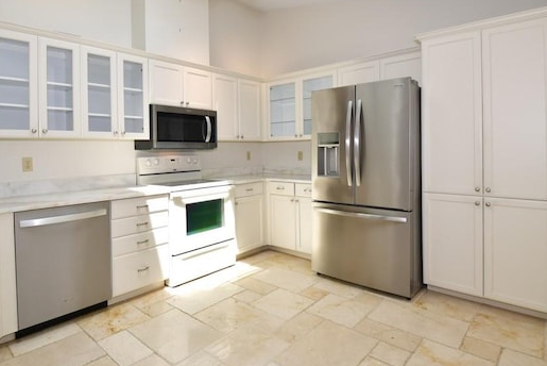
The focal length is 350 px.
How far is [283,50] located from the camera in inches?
194

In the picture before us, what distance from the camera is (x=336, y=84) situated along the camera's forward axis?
13.2 ft

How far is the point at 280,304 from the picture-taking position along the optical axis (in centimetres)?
290

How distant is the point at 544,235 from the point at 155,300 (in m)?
3.05

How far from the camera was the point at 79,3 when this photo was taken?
322 centimetres

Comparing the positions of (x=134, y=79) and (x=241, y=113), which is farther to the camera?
(x=241, y=113)

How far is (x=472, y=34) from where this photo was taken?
278 cm

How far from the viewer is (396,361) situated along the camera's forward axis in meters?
2.09

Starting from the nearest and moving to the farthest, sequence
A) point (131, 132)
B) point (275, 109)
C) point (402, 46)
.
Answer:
point (131, 132)
point (402, 46)
point (275, 109)

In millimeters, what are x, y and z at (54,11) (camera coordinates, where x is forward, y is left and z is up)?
(3063, 1860, 1453)

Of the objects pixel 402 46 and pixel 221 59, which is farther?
pixel 221 59

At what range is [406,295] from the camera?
115 inches

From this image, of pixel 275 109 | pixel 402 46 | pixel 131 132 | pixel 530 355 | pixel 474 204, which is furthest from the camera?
pixel 275 109

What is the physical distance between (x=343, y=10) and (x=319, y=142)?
75.1 inches

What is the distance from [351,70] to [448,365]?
9.67ft

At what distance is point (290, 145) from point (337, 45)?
52.9 inches

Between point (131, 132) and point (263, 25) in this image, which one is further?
point (263, 25)

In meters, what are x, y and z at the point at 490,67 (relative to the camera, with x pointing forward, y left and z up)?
(2.71, -1.62, 0.86)

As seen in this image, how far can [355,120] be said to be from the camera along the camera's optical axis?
10.2 ft

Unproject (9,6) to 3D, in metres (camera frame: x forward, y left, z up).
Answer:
(2.81, 2.07, 1.37)

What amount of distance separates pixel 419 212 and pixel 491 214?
0.53m

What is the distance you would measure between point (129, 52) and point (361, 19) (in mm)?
2603

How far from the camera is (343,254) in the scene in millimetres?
3287
